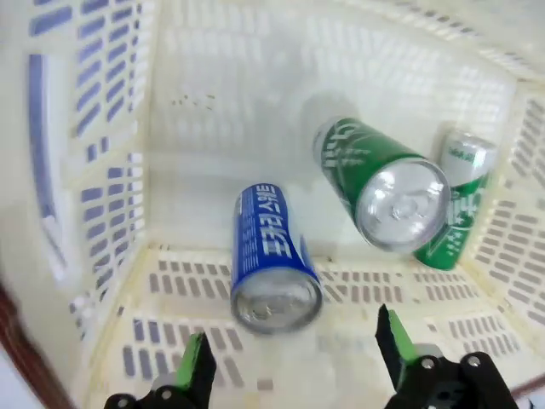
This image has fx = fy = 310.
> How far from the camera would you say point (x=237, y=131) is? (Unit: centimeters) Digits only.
25.3
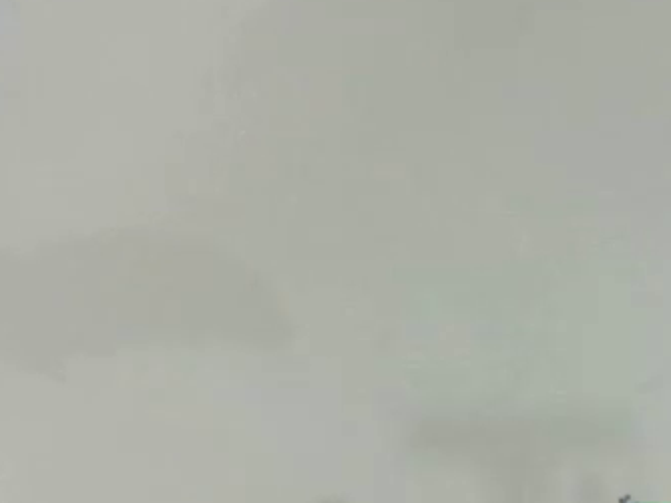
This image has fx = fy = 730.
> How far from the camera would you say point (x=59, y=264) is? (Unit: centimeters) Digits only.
26.1
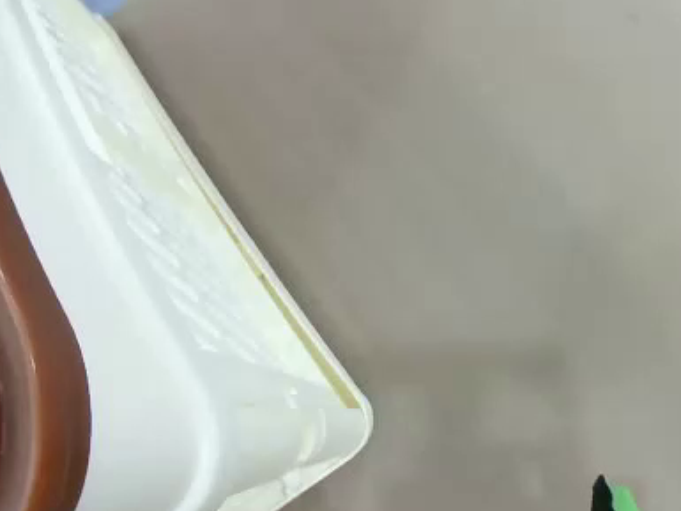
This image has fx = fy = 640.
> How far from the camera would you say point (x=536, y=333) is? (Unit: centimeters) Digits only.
24.4
